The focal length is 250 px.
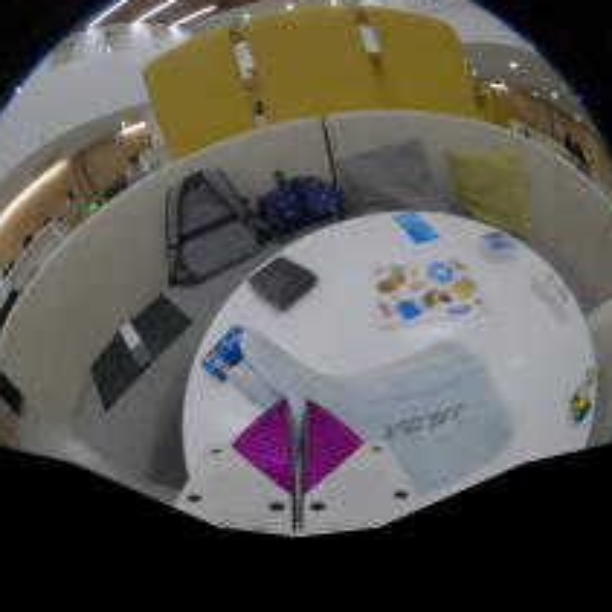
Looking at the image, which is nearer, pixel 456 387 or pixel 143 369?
pixel 456 387

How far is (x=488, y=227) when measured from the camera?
0.503 meters

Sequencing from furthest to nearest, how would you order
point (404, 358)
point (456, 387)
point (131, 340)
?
point (131, 340) → point (404, 358) → point (456, 387)

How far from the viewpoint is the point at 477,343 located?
0.324m

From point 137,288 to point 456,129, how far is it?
1.687 meters

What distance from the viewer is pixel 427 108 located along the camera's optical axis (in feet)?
2.926

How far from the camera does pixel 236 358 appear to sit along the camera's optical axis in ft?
1.310

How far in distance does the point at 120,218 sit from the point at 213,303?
596mm

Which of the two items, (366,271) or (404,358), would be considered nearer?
(404,358)

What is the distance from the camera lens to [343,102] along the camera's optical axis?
939 mm

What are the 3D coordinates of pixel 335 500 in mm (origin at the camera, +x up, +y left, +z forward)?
(-66, -10, 67)

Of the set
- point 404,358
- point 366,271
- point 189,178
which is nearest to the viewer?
point 404,358

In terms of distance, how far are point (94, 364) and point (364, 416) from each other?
1121 mm

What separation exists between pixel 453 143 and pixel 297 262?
1.023 metres

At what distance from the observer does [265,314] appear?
18.34 inches

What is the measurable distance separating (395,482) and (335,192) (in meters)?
1.126

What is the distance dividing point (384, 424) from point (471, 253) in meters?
0.410

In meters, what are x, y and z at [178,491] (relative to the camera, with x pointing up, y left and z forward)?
(-0.470, 0.318, 0.442)

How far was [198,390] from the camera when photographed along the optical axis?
0.377 meters

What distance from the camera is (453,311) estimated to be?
0.376 m

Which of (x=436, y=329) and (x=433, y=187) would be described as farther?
(x=433, y=187)

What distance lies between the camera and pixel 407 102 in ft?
2.934

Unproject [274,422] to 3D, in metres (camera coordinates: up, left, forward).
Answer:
(-0.058, 0.016, 0.118)
